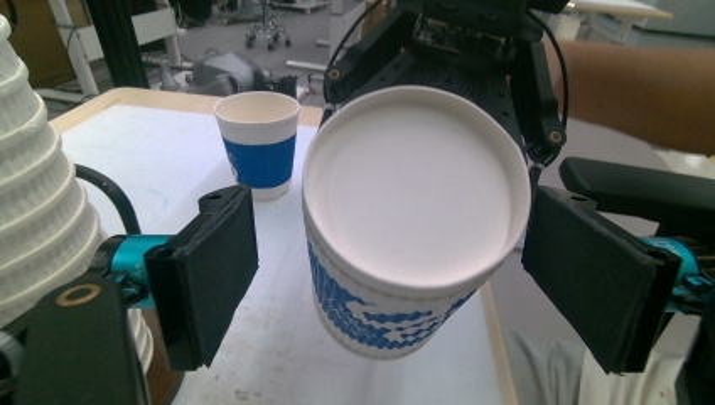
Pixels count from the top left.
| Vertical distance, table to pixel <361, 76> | 175 mm |
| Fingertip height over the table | 160 mm |
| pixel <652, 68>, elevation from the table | 167 mm |
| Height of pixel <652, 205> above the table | 47 mm |
